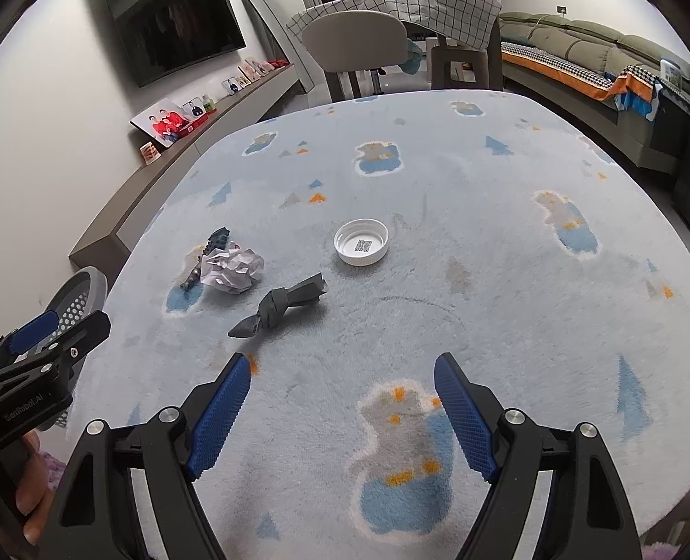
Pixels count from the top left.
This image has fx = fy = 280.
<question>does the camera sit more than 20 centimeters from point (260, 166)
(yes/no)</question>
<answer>Yes.</answer>
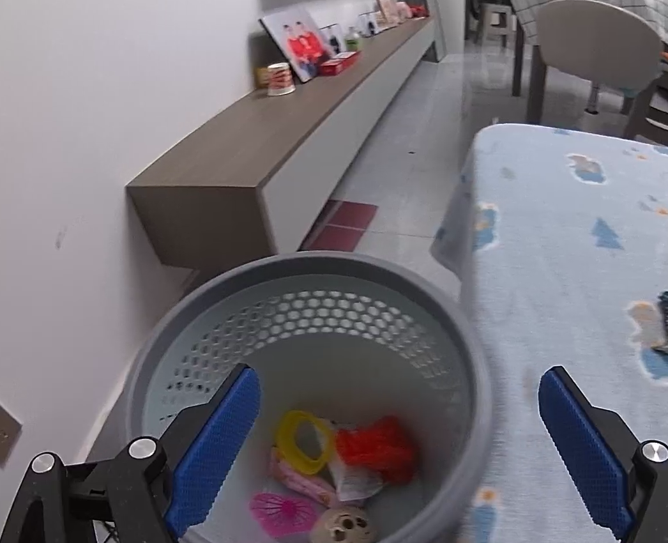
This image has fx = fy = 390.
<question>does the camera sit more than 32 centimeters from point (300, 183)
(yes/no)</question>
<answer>Yes.</answer>
